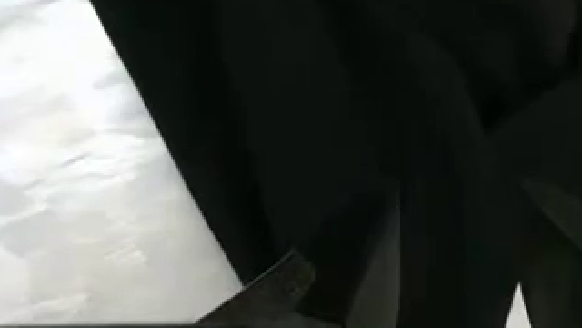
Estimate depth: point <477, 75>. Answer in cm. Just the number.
21
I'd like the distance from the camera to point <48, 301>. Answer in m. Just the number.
0.19
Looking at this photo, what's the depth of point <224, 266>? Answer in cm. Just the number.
20
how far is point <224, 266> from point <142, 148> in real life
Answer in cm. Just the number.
5
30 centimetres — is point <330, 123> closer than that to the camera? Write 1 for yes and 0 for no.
1
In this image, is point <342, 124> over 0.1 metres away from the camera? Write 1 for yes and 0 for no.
1
